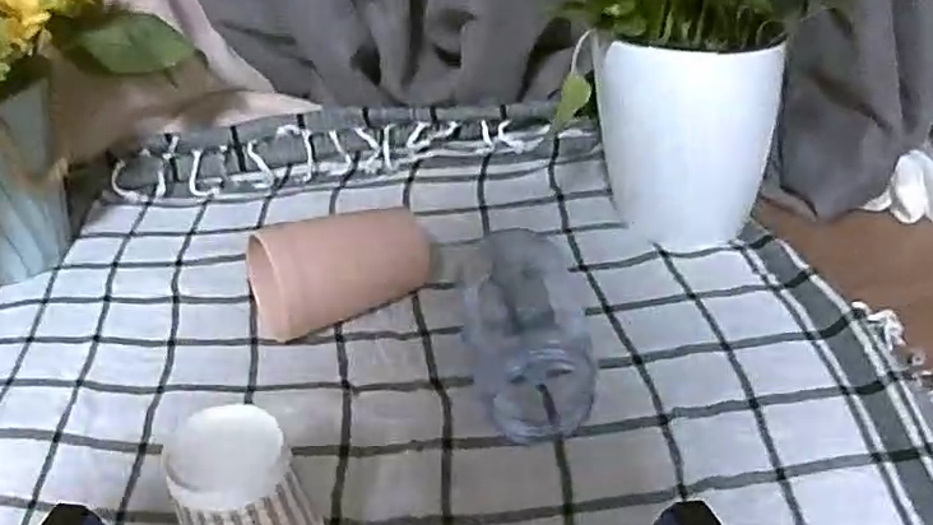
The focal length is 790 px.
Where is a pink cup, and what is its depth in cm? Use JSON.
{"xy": [339, 272], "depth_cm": 48.8}
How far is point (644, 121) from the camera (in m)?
0.50
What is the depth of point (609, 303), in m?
0.50
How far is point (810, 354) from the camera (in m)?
0.43
